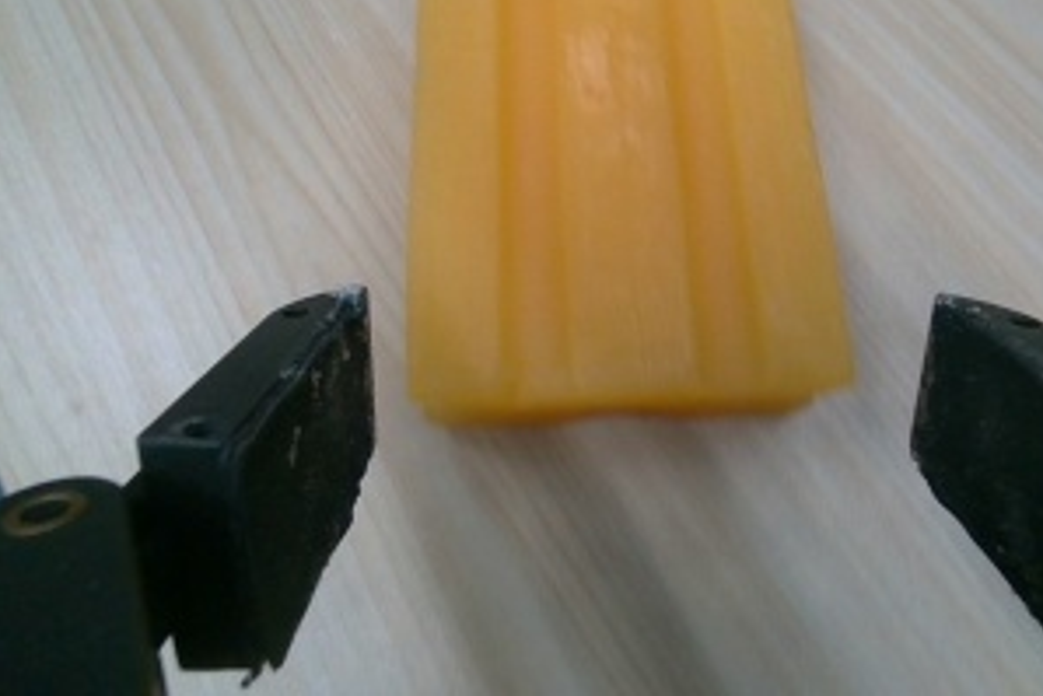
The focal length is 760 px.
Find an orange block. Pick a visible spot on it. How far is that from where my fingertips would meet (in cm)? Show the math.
Where the fingertips would meet: at (629, 320), depth: about 11.2 cm
Orange block: at (624, 285), depth: about 12.7 cm
Forward = object depth - fingertip depth = 12.7 - 11.2 = 1.5 cm
Right of the fingertips: about 0.0 cm
Down from the fingertips: about -0.5 cm
Distance = sqrt(forward^2 + right^2 + down^2) = sqrt(1.5^2 + 0.0^2 + (-0.5)^2) = 1.6 cm
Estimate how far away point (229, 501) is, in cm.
6.4
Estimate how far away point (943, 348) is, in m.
0.09
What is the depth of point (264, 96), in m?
0.17
